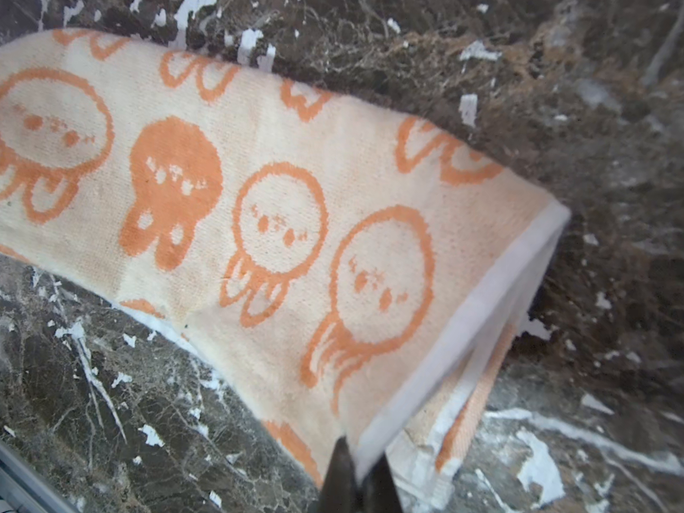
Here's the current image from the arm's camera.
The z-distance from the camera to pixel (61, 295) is 0.247 meters.
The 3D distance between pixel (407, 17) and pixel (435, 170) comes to 0.067 meters.
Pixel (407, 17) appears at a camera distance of 0.141 meters.
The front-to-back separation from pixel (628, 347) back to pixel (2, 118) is 0.053 meters.
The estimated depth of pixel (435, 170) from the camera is 0.118 meters.
